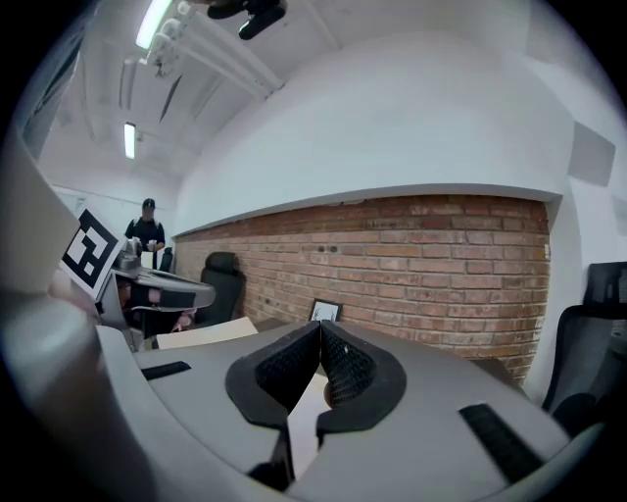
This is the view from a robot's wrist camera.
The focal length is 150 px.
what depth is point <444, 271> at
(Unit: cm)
It's roughly 47.9 cm from the lens.
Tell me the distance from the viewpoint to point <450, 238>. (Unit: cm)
Point <450, 238> sits about 47.6 cm away.
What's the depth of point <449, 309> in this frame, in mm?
450 mm from the camera.
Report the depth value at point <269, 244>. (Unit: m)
It's about 0.970 m away.
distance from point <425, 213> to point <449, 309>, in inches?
They're about 15.8 in apart.
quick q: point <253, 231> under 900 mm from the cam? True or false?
False.
